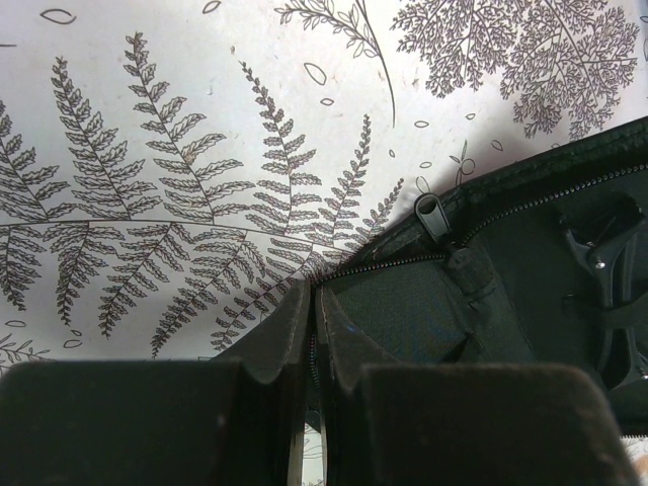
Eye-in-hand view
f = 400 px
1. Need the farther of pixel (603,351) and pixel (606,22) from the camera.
pixel (603,351)
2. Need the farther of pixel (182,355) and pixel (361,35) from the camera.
pixel (182,355)
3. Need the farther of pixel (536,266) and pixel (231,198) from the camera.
pixel (536,266)
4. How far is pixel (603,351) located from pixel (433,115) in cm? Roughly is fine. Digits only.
14
